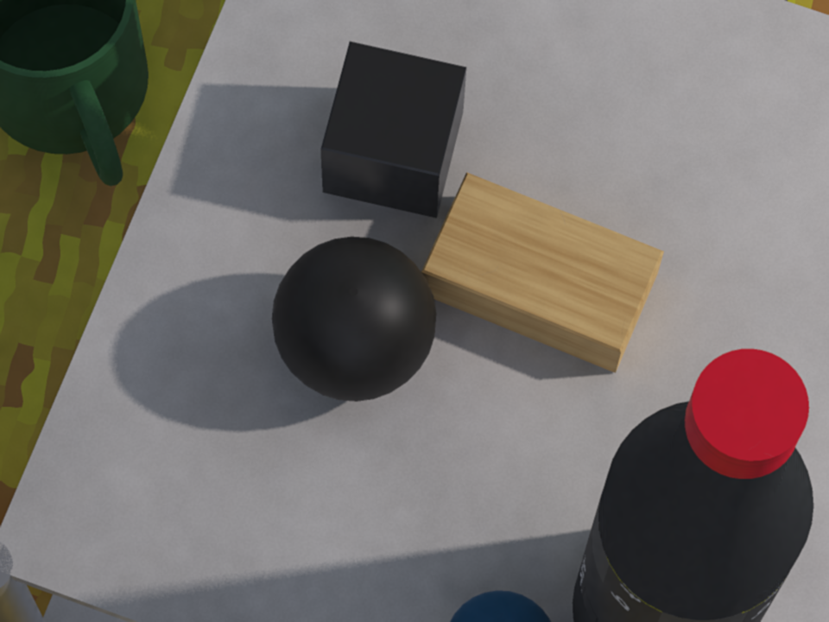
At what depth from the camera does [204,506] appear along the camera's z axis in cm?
94.3

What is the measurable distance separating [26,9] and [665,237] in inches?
16.72

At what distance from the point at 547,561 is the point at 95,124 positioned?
0.358 meters

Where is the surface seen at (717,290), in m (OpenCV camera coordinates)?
(0.105, -0.007, 0.971)

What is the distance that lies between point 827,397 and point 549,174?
12.4 centimetres

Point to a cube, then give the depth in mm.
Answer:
(393, 129), 945 mm

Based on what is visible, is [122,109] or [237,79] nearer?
[237,79]

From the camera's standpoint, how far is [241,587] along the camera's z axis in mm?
934

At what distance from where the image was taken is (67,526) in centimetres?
94.0

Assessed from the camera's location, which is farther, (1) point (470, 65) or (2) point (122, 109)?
(2) point (122, 109)

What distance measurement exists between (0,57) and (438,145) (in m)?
0.402

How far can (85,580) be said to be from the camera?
3.066ft

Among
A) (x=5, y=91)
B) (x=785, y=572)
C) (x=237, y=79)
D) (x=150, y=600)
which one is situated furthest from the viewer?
(x=5, y=91)

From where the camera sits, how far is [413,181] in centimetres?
95.0

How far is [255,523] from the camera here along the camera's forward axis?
3.090ft

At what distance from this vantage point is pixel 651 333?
0.966 m

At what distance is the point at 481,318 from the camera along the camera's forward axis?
966 millimetres

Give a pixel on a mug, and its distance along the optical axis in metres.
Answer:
(79, 90), 1.204 metres

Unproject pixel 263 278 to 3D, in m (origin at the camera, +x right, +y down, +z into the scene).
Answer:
(-0.052, -0.011, 0.970)
